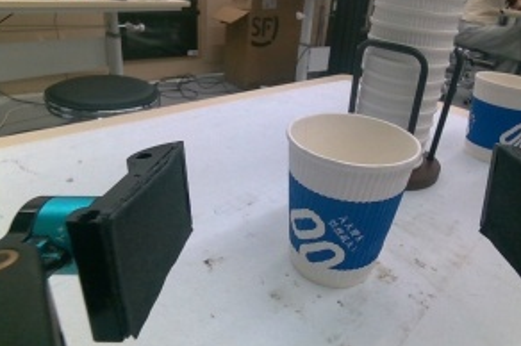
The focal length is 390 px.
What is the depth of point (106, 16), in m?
1.798
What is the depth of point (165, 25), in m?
2.689
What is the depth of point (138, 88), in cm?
122.5
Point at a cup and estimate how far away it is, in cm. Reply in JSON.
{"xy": [330, 250], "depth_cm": 22.6}
